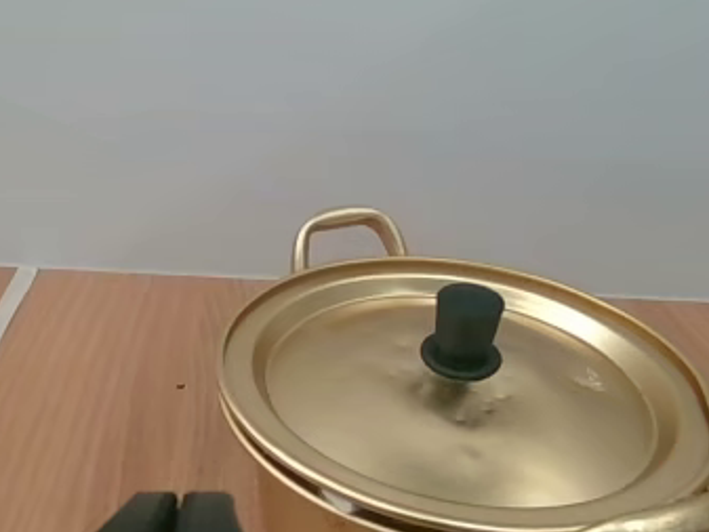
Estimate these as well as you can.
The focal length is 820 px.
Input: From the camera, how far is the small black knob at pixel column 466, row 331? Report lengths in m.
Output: 0.277
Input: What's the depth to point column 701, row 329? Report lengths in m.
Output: 0.491
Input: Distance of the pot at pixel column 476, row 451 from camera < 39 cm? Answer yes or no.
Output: yes
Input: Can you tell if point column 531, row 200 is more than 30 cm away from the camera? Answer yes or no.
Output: yes
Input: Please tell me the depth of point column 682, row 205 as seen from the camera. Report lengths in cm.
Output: 49.3
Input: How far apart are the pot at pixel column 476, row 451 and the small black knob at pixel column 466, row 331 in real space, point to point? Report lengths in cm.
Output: 4.3
